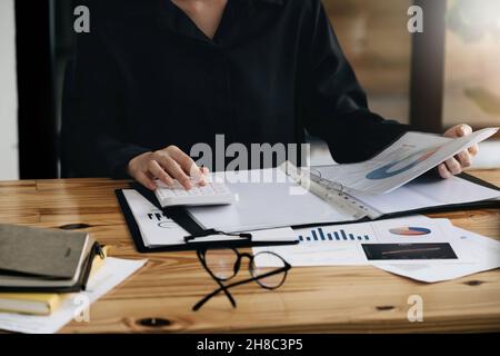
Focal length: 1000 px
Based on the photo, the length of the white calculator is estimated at 0.13 meters.
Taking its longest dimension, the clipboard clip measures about 0.10 meters.
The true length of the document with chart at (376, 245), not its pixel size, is 0.31 meters.
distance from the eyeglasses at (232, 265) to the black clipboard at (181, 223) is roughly 0.19 meters
